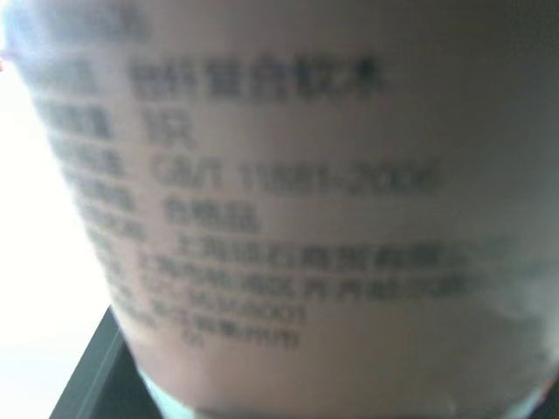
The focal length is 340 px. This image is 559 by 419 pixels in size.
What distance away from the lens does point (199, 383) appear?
6.3cm

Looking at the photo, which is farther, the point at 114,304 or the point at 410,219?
the point at 114,304

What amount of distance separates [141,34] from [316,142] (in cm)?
2.3

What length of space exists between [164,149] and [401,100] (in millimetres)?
29

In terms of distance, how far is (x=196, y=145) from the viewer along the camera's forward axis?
42 millimetres

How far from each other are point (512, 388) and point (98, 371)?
7.8 cm

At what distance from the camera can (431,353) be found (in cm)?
5.4

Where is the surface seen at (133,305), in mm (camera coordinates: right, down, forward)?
(-27, 17, 62)

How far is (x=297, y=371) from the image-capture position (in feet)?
0.183

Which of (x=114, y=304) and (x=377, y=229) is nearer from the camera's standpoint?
(x=377, y=229)

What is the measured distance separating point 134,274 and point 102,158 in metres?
0.020

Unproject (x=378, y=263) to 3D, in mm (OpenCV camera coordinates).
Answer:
(13, 7, 46)

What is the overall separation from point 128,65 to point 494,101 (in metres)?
0.042

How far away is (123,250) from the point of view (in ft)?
0.182

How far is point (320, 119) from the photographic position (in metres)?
0.039

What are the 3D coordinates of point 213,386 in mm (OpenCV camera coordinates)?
(-12, 32, 62)

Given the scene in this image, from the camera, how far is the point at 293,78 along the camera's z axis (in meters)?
0.038

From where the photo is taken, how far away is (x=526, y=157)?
0.130 ft

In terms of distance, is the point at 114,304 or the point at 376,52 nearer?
the point at 376,52

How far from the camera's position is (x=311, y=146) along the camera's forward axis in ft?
0.130

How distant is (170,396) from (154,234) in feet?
0.128
